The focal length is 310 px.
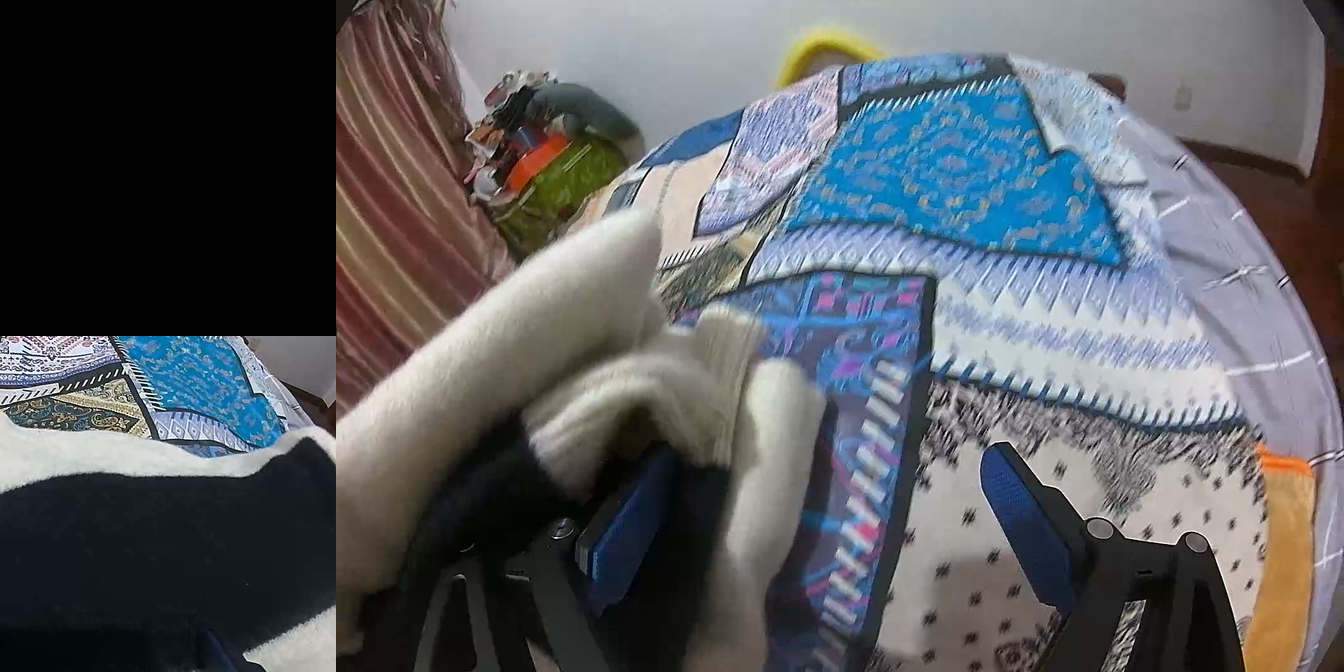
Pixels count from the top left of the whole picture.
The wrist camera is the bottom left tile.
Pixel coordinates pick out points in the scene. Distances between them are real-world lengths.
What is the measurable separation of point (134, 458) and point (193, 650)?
0.338 ft

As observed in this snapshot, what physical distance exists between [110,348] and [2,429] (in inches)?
11.50

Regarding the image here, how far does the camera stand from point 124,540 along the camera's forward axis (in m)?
0.124

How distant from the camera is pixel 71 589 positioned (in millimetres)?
106

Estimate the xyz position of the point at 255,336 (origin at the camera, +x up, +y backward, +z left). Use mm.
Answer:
(933, -1514, -534)

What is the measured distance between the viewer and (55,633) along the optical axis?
0.095 meters

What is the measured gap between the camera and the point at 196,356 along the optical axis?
488mm

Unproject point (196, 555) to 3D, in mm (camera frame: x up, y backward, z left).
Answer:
(-21, -128, -12)

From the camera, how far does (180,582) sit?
11.8 cm

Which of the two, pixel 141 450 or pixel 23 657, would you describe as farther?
pixel 141 450

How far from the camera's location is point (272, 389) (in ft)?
1.900

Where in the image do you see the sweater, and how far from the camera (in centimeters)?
[169, 547], 12.7 centimeters

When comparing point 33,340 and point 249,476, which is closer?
point 249,476

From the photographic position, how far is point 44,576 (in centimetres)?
10.7

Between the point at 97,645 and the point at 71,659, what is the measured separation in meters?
0.010

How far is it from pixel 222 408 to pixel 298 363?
1731mm

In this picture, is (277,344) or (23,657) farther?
(277,344)

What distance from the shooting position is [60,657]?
9.0 cm
